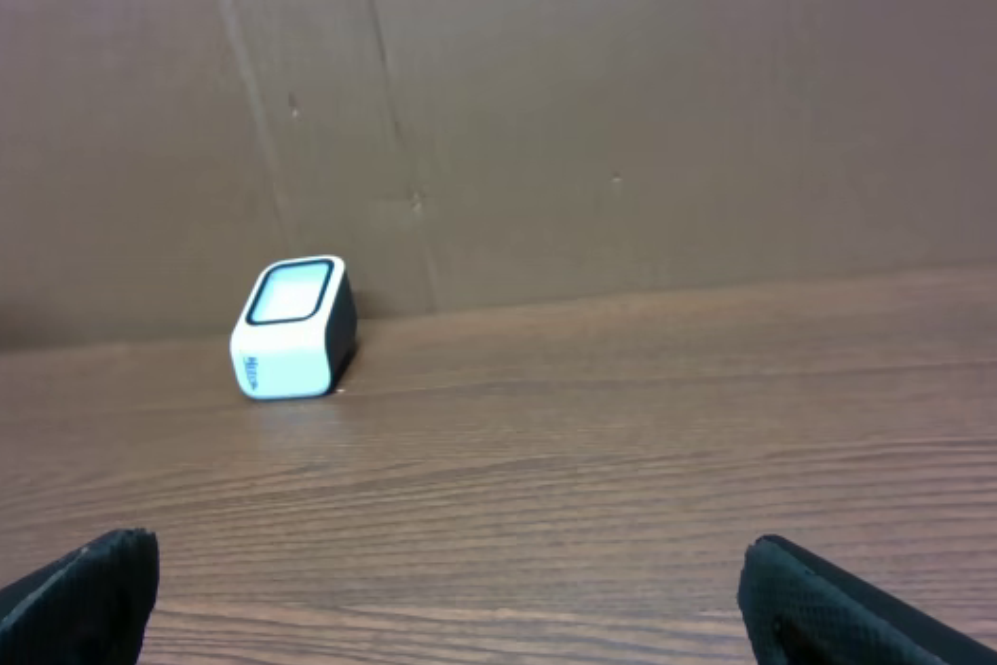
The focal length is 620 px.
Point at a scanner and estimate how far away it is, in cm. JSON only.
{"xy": [295, 329], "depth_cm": 52.5}
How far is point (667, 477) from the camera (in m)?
0.367
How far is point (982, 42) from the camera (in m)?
0.468
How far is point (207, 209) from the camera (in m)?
0.666
